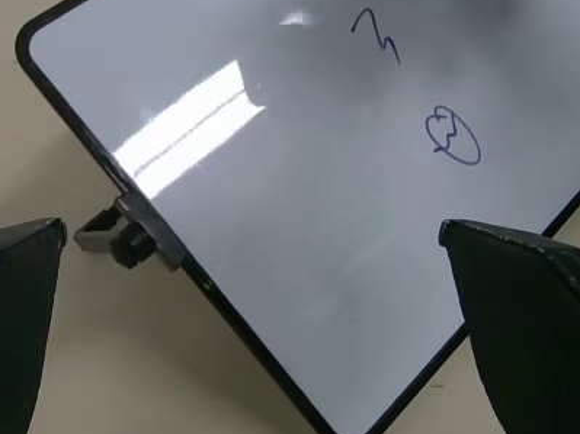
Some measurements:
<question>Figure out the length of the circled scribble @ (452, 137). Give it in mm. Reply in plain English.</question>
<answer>The estimated length of the circled scribble @ (452, 137) is 30 millimetres.</answer>
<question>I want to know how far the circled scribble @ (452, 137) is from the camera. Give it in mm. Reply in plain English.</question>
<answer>The camera is separated from the circled scribble @ (452, 137) by 243 millimetres.</answer>
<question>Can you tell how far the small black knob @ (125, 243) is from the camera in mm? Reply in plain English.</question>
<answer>From the look of it, the small black knob @ (125, 243) is 196 millimetres from the camera.</answer>
